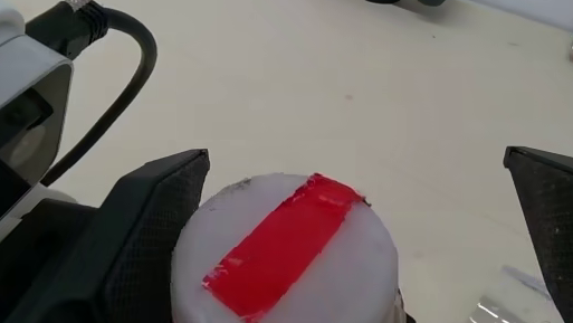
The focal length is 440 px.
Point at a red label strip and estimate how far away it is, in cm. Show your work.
Pixel: (256, 273)
Edges: (226, 306), (341, 184)
Span in pixels = √((341 - 226)² + (306 - 184)²) = 168 px
True span ≈ 2.8 cm
Distance from the camera = focal length × true span / span in pixels = 440 × 2.8 / 168 = 7.3 cm
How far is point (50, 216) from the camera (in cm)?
11.4
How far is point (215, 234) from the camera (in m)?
0.07
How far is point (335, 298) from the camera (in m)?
0.07
